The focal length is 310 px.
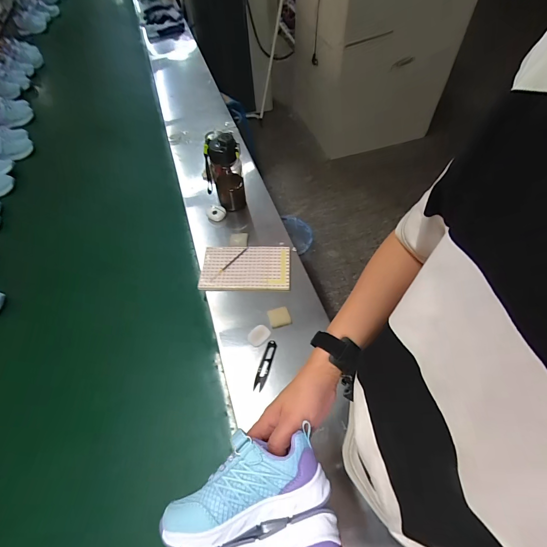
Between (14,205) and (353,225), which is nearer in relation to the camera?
(14,205)

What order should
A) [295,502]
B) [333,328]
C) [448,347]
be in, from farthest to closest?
[333,328], [295,502], [448,347]

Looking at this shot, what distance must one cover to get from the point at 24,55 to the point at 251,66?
1.251m

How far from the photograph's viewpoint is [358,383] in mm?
354

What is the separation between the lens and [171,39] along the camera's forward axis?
1600 mm

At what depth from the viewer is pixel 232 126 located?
3.652 feet

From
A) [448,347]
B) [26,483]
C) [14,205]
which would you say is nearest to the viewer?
[448,347]

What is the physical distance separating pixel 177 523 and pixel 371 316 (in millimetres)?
276

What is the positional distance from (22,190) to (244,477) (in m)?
1.174

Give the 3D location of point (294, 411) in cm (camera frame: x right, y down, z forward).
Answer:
(2.2, 14.9, 33.6)

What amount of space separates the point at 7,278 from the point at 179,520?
817mm

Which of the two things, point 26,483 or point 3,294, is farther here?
point 3,294

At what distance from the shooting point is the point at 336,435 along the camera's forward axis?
570 millimetres

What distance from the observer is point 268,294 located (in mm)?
717

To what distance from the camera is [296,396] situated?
1.131ft

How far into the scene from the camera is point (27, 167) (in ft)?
3.550

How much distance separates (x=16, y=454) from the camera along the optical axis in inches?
26.05

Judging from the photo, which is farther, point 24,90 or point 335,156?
point 335,156

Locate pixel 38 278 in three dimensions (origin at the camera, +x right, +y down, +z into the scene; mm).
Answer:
(-598, 13, 795)

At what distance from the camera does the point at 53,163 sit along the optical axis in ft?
3.655

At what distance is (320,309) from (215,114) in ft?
3.019

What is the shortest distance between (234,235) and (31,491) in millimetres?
694

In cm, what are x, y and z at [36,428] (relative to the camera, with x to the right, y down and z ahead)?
(-52.7, 34.4, 69.3)
